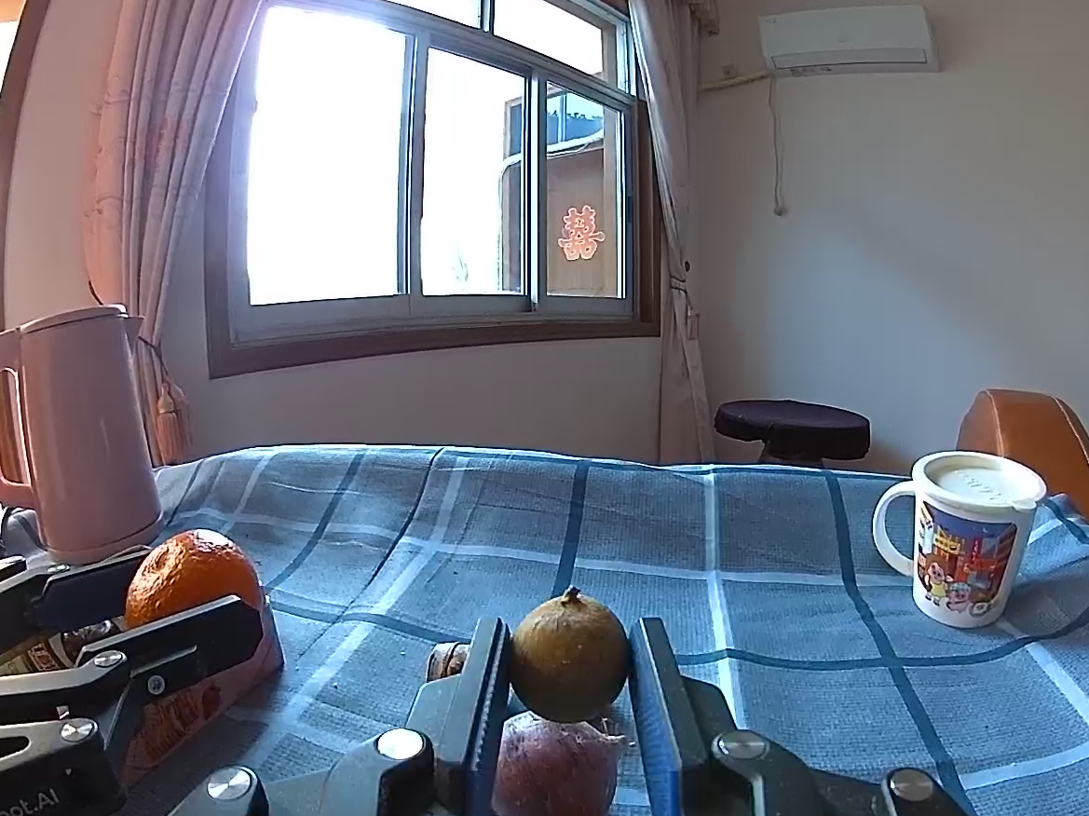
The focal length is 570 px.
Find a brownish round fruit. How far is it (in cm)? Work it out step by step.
Pixel: (569, 649)
Edge pixels: (520, 698), (617, 619)
Span in pixels = √((617 - 520)² + (698 - 619)²) = 125 px
True span ≈ 2.6 cm
Depth = focal length · true span / span in pixels = 570 · 2.6 / 125 = 11.9 cm
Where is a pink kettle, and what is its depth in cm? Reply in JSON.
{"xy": [83, 464], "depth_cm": 38.2}
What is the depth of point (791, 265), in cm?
224.1
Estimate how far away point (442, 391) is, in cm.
161.8
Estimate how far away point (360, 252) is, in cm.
142.0
